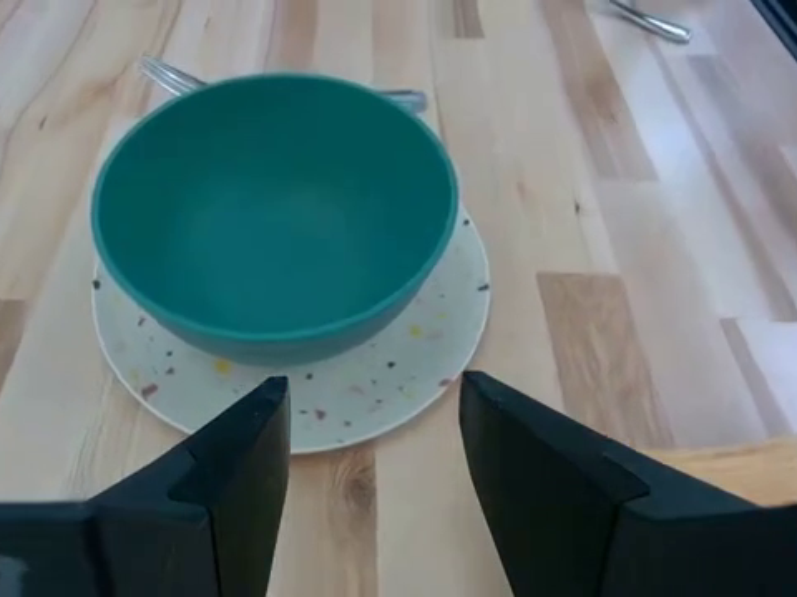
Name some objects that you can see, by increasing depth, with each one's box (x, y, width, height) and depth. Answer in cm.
1. white speckled plate: [93, 214, 397, 240]; 24.6 cm
2. teal bowl: [91, 75, 367, 290]; 28.8 cm
3. silver fork: [138, 55, 289, 59]; 38.2 cm
4. silver spoon: [608, 0, 84, 45]; 42.4 cm

